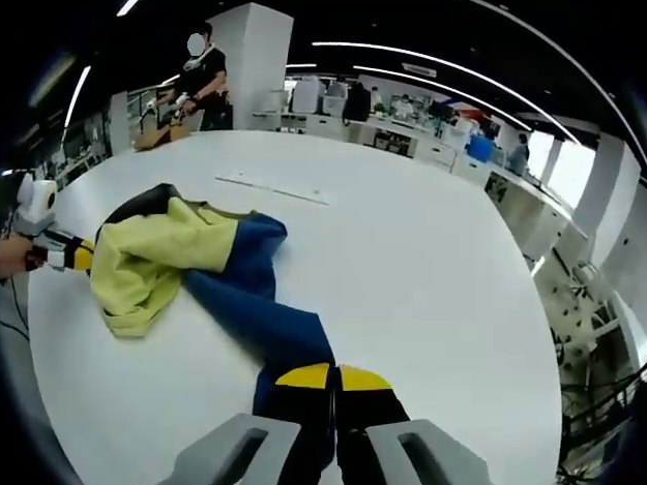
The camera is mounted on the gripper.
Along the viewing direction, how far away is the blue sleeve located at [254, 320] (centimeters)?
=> It's roughly 14.2cm from the lens.
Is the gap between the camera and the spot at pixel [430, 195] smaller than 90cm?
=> yes
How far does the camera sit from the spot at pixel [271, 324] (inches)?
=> 5.3in from the camera.
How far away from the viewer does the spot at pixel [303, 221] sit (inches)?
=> The camera is 13.3in from the spot at pixel [303, 221].
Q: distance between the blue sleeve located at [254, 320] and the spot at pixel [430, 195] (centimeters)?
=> roughly 50.5cm
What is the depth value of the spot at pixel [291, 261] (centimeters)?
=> Estimated at 26.4cm.
